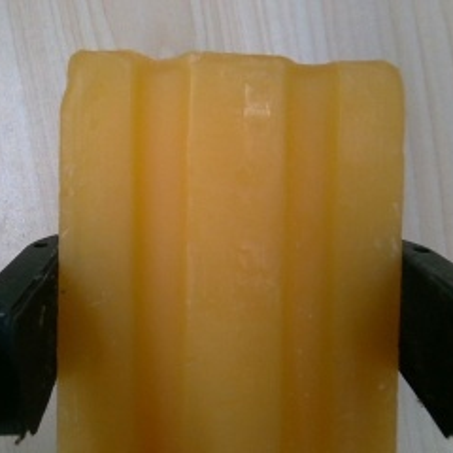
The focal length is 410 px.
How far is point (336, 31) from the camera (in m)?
0.171
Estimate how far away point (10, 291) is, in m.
0.071
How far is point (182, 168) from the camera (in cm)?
7.6
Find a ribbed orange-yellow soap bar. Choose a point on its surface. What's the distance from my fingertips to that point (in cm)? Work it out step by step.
Where the fingertips would meet: at (214, 257), depth ≈ 11.2 cm
Ribbed orange-yellow soap bar: at (231, 151), depth ≈ 7.6 cm
Forward = object depth - fingertip depth = 7.6 - 11.2 = -3.6 cm
Right of the fingertips ≈ 0.0 cm
Down from the fingertips ≈ -2.2 cm
Distance = √(forward² + right² + down²) = √((-3.6)² + 0.0² + (-2.2)²) = 4.2 cm
